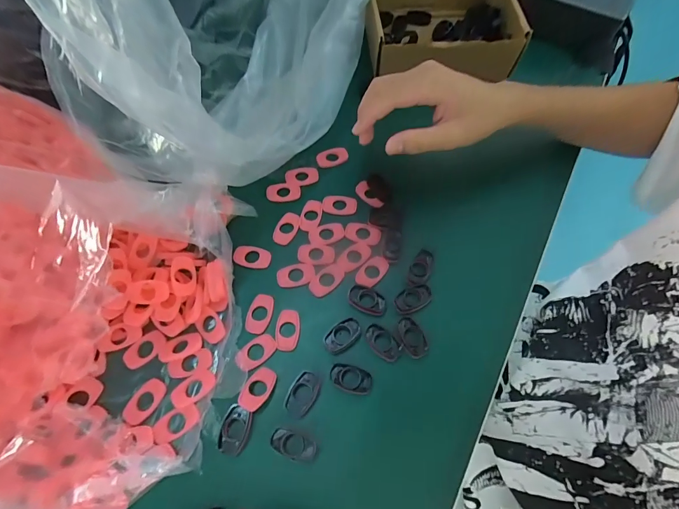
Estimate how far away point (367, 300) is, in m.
0.293
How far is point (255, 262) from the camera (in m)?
0.314
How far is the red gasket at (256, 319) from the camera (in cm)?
29.2
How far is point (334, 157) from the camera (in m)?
0.364
